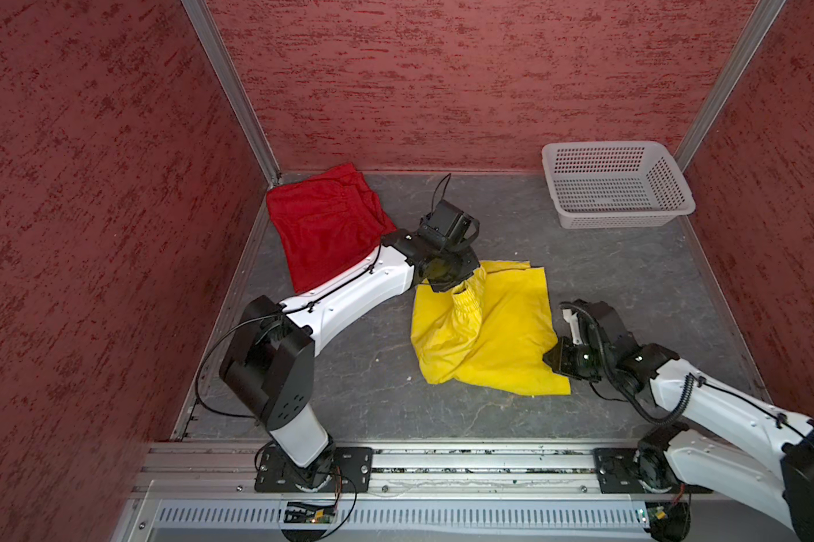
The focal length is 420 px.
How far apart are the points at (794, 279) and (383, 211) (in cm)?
92.6
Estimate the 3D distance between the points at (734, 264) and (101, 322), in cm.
129.4
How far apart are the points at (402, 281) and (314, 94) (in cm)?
68.7
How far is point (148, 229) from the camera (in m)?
0.768
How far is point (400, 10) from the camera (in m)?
0.894
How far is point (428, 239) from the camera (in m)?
0.670
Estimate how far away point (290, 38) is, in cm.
94.7
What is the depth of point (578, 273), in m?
1.025
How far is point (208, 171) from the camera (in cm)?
95.1
